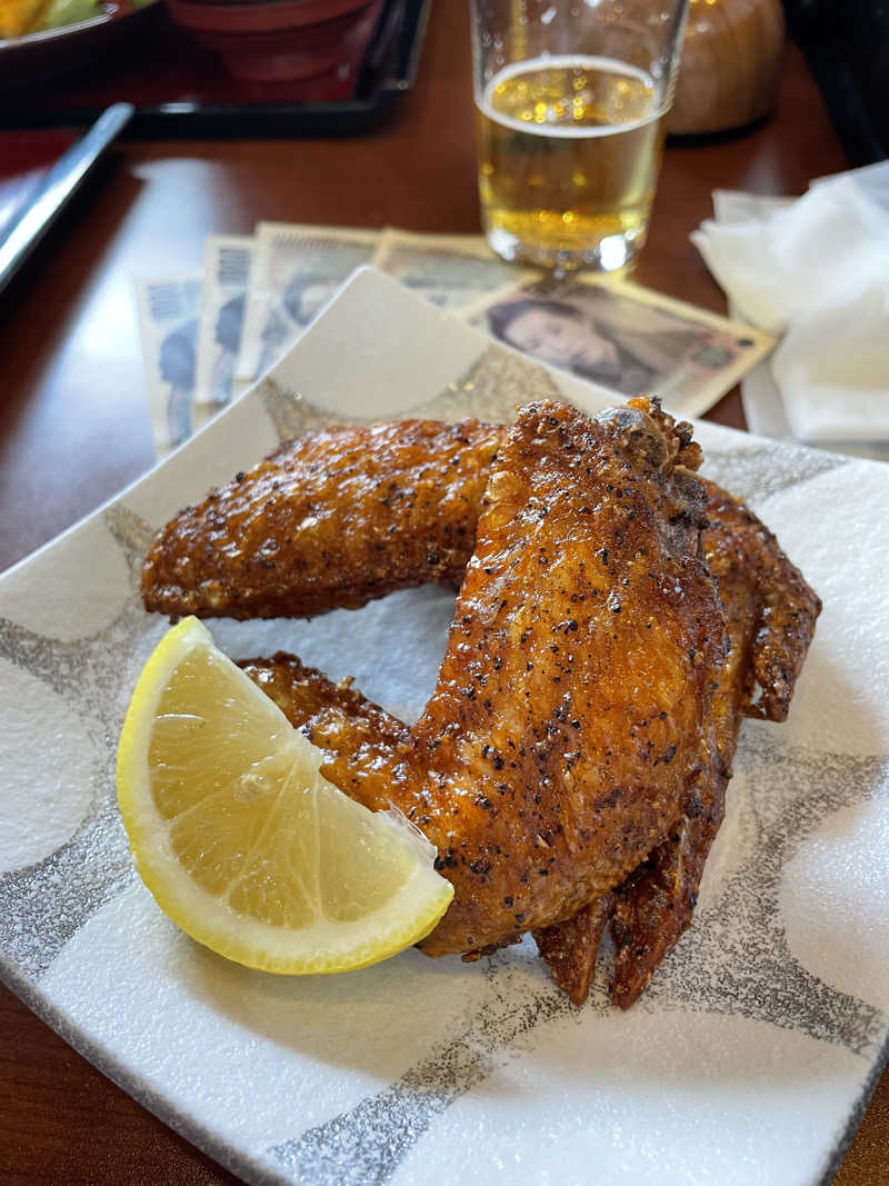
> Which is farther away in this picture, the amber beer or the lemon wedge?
The amber beer.
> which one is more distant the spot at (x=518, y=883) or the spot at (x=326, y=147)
The spot at (x=326, y=147).
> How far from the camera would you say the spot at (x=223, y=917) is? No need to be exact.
About 30 centimetres.
